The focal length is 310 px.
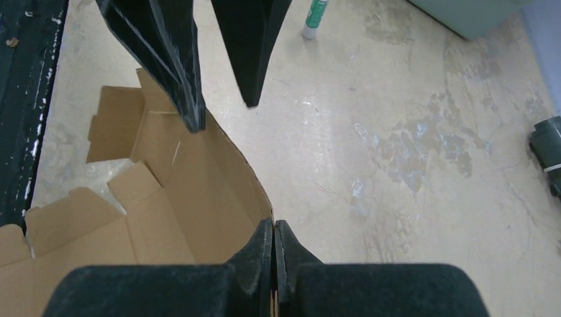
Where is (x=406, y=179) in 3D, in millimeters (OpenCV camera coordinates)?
(161, 27, 399)

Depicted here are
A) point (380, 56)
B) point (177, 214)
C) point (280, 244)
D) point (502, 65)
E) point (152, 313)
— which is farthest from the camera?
point (502, 65)

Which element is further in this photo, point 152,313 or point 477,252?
point 477,252

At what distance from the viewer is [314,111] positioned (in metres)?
0.407

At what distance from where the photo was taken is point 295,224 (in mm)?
355

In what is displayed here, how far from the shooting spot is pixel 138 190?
0.331 meters

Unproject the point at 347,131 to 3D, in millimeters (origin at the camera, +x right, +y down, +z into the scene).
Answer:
(87, -34, 406)

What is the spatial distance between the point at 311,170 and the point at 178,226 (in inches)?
6.46

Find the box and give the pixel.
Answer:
(183, 186)

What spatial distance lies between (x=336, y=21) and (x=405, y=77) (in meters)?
0.131

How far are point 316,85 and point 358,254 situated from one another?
0.730ft

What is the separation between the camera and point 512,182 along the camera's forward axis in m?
0.427

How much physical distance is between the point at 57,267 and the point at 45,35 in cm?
27.6

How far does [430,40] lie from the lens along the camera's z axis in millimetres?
484

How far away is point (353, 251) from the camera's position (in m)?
0.357

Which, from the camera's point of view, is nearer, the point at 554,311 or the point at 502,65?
the point at 554,311

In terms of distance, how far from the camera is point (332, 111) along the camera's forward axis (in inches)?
16.23

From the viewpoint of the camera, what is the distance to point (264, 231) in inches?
4.76
